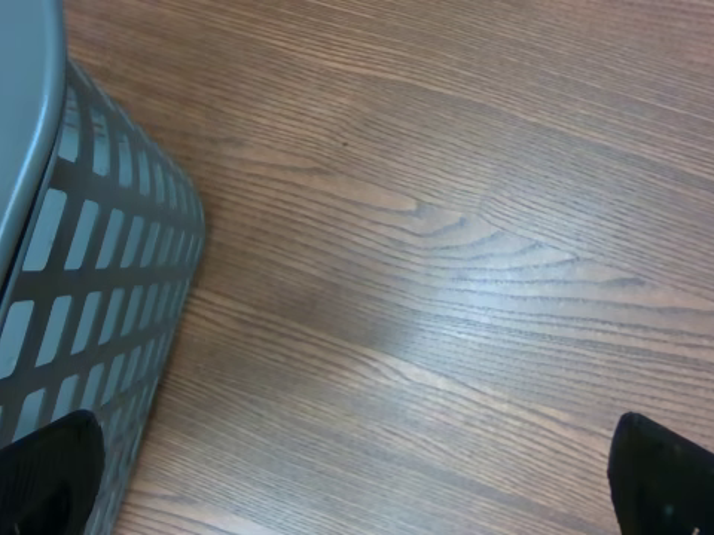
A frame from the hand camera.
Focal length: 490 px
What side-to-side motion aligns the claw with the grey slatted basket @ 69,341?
Roughly 114 mm left.
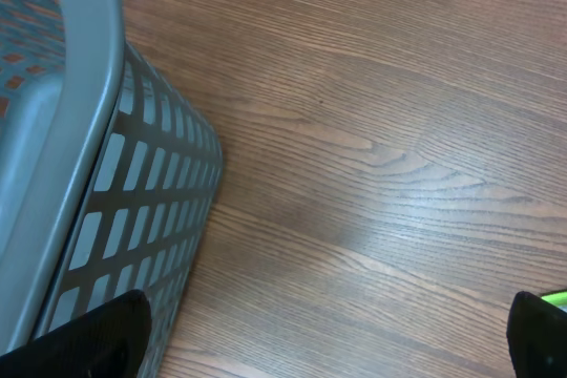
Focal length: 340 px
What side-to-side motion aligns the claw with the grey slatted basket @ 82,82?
Roughly 93 mm left.
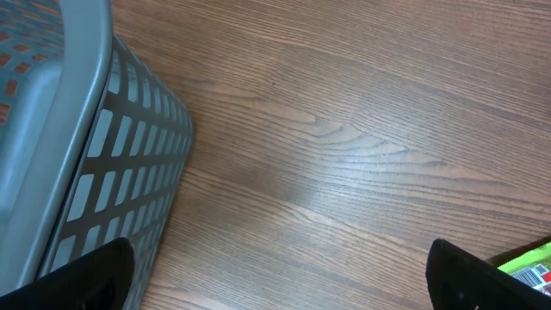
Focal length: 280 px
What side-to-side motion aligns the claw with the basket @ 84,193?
Roughly 110 mm left.
